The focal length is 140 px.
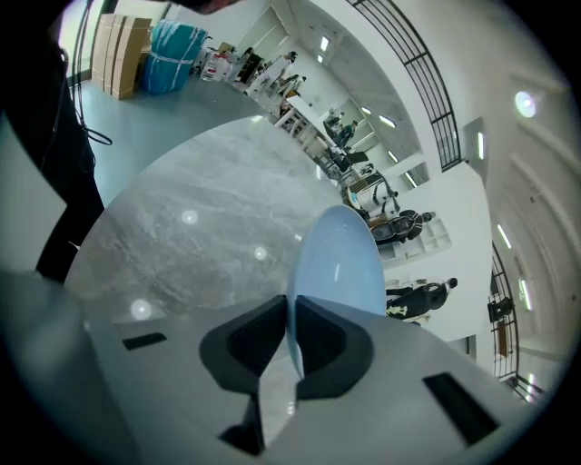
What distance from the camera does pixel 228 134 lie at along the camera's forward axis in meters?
0.34

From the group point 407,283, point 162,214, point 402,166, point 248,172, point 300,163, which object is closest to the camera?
point 162,214

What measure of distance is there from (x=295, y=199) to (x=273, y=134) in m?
0.34

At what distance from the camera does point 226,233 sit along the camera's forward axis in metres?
0.25

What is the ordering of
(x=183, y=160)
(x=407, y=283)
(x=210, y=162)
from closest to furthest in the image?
(x=183, y=160), (x=210, y=162), (x=407, y=283)

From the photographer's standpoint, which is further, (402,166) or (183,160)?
(402,166)

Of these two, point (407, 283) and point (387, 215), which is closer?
point (407, 283)

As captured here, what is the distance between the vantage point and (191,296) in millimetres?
167

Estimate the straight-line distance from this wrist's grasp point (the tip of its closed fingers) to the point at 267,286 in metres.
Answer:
0.17

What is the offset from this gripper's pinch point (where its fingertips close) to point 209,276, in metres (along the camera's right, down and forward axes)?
(-0.125, 0.024, 0.090)

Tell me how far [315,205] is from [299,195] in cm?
8.8

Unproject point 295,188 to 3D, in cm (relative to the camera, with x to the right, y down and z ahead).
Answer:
(1.8, -14.4, 47.0)

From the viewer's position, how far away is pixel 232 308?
201 millimetres

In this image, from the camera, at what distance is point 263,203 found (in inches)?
13.44

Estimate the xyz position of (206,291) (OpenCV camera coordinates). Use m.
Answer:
(-0.132, 0.098, 0.186)

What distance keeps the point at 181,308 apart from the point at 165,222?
0.441 feet

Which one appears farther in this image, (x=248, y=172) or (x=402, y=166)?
(x=402, y=166)

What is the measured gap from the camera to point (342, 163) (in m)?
2.48

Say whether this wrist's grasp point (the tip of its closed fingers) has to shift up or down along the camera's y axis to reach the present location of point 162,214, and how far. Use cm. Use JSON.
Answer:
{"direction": "up", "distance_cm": 7.7}

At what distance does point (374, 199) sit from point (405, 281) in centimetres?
201.1

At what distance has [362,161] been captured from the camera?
235.3 centimetres

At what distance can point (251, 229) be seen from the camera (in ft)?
0.95

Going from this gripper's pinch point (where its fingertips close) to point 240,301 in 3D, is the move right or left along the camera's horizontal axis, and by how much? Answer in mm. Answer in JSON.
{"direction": "left", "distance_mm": 81}

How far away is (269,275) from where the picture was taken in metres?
0.27

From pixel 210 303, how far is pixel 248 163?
35.2 centimetres

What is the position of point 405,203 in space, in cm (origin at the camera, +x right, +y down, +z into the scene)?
(319.3, -70.3, 311.0)

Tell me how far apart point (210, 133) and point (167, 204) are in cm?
24.4
